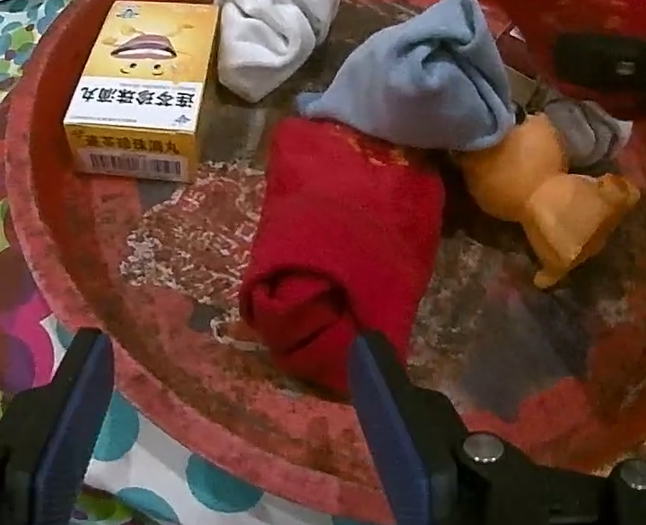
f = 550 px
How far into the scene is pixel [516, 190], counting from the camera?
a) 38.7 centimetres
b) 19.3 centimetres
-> b
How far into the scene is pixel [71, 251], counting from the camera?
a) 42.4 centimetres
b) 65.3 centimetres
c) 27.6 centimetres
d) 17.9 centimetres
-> d
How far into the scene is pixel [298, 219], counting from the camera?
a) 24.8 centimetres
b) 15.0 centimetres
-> b
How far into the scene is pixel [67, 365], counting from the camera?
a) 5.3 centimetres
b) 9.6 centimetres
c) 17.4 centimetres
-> b
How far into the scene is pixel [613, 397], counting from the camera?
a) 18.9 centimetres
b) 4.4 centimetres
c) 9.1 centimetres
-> a
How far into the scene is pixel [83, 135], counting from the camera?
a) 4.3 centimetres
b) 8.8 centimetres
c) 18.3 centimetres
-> c
